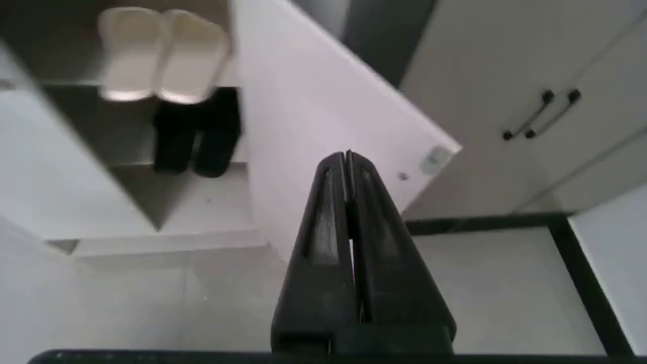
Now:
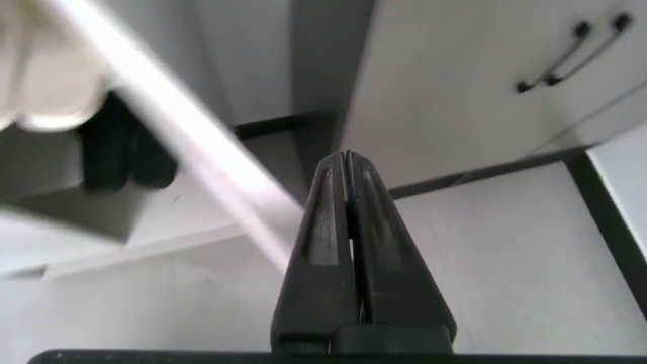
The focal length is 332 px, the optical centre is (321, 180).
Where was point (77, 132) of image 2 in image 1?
[155, 125]
